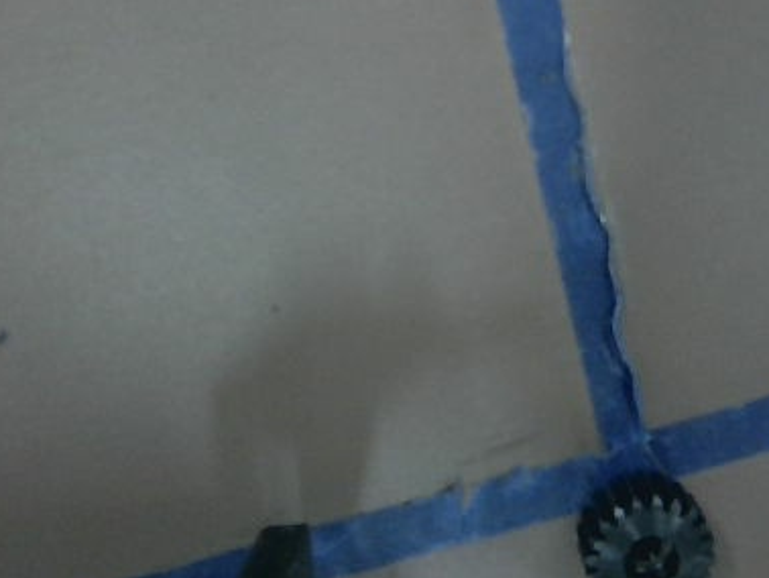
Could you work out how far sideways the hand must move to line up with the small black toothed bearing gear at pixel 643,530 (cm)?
1.2 centimeters right
